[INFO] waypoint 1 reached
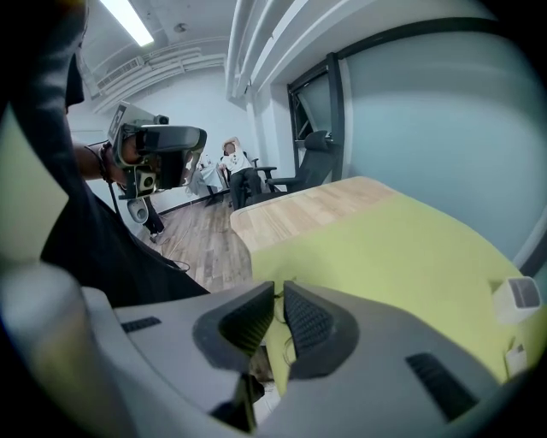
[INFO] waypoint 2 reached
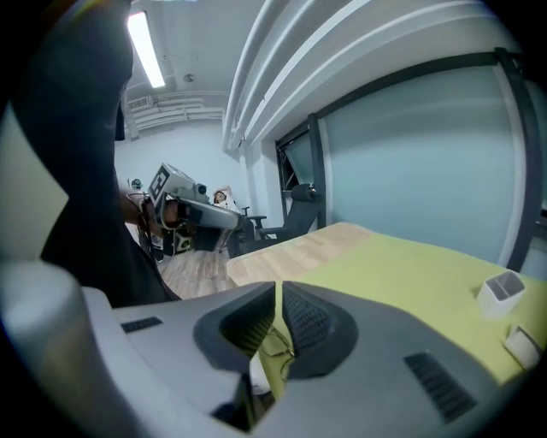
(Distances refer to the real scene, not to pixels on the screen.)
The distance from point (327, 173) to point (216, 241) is 133.2 cm.
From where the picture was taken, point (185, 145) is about 210.6 cm away.
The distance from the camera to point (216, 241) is 20.7 cm.
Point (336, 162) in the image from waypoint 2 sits 115.5 cm from the camera.
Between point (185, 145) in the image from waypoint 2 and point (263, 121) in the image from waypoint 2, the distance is 179.8 cm.
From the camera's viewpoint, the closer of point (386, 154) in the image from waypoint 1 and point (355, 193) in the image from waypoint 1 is point (355, 193) in the image from waypoint 1.
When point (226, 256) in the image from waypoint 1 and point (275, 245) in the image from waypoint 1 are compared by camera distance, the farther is point (226, 256) in the image from waypoint 1.
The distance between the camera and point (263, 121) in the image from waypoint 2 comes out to 152.6 cm.
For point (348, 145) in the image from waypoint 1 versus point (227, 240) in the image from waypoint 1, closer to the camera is point (348, 145) in the image from waypoint 1.
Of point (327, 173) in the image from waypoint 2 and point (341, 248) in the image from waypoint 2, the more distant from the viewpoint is point (327, 173) in the image from waypoint 2.
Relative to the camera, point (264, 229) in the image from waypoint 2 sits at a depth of 87.9 cm.
